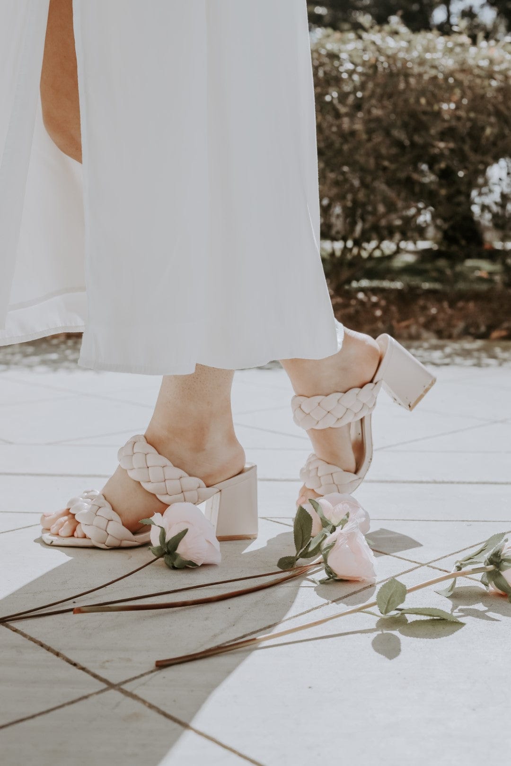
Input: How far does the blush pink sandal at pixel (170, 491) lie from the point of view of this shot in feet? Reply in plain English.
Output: I'd say 4.6 feet.
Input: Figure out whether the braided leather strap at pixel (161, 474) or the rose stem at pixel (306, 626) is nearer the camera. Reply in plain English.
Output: The rose stem sits closer.
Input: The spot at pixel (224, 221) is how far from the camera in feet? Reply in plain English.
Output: Roughly 4.3 feet.
